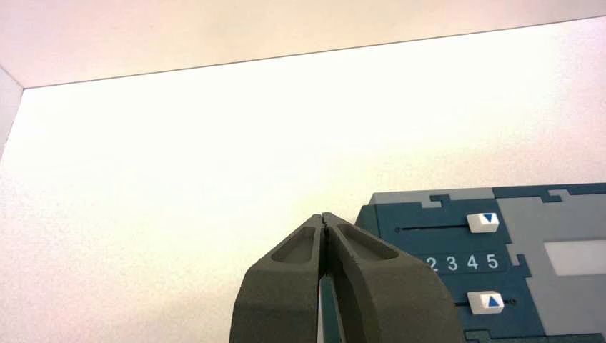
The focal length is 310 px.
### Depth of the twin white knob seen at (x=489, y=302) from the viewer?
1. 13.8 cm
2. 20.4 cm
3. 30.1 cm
2. 20.4 cm

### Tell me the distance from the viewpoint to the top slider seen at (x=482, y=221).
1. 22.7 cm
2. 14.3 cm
1. 22.7 cm

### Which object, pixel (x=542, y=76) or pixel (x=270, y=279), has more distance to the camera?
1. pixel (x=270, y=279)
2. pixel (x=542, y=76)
2. pixel (x=542, y=76)

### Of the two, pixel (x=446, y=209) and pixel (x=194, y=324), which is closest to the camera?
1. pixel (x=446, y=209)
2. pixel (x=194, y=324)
1. pixel (x=446, y=209)

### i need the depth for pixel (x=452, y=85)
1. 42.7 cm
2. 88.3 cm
1. 42.7 cm

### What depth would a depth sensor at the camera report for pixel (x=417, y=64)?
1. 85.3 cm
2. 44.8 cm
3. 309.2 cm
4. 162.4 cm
2. 44.8 cm

